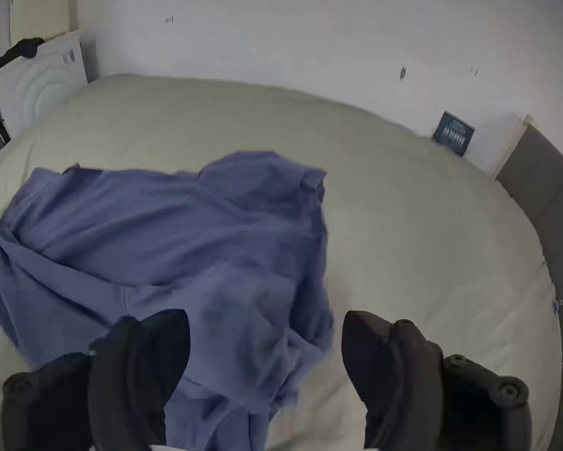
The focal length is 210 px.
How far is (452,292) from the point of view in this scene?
247 mm

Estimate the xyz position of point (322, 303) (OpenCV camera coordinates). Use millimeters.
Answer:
(42, 79, 207)

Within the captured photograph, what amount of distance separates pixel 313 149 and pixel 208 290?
0.33 metres

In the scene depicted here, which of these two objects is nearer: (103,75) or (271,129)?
(271,129)

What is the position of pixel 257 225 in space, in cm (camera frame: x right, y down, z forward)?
(-2.8, 0.0, 25.0)

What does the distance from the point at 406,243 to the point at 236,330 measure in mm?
264

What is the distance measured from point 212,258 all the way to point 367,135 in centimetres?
49.4

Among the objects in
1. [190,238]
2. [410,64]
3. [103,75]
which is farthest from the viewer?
[103,75]

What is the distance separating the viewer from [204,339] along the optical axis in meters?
0.17

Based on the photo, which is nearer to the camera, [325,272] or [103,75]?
[325,272]

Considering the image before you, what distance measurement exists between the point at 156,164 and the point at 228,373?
326mm

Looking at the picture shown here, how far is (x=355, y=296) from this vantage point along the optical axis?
232mm

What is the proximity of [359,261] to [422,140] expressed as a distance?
592 millimetres

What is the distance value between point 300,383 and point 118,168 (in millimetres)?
412

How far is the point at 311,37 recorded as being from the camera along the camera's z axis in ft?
1.83

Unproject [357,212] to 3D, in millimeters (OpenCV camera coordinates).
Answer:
(116, -20, 315)

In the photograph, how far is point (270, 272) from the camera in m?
0.22

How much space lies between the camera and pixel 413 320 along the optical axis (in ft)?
0.72

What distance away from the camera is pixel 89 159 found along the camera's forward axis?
0.30 meters

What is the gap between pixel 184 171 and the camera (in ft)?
1.02

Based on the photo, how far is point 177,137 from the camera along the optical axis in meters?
0.37

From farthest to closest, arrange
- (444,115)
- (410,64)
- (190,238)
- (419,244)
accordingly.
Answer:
(444,115) → (410,64) → (419,244) → (190,238)

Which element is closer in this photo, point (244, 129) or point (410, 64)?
point (244, 129)
